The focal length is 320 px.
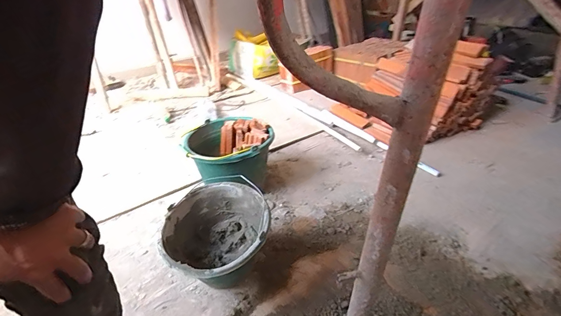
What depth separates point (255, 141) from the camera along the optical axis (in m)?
1.13

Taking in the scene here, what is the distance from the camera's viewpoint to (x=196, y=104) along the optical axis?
74.60 inches

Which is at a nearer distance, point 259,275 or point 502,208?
point 259,275

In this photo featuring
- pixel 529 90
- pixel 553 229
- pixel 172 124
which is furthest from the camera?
pixel 529 90

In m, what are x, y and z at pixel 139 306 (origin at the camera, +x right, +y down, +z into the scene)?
(-0.358, 0.377, 0.812)

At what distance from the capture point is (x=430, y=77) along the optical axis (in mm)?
349

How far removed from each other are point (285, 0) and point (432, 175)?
201.6 centimetres

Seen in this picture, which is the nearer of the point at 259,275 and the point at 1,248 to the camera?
the point at 1,248

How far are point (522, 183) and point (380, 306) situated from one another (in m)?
0.89

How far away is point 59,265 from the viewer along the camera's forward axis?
1.156 feet

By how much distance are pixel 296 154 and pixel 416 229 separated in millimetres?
624

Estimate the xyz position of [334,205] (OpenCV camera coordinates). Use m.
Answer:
(0.190, 0.165, 1.123)

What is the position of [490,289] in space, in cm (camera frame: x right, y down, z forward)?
(53.8, 33.8, 82.1)

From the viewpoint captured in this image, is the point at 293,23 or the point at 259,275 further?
the point at 293,23

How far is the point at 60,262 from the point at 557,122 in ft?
7.39

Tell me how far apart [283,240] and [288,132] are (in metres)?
0.84

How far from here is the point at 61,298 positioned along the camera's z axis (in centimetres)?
38.4

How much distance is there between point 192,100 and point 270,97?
48.9 centimetres

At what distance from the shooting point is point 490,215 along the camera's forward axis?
1.07 m

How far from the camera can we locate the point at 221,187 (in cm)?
89.9

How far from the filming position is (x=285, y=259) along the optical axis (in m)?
0.92

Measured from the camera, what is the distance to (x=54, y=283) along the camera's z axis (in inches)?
14.26

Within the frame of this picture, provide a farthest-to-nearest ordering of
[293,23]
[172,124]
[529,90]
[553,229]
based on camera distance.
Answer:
1. [293,23]
2. [529,90]
3. [172,124]
4. [553,229]
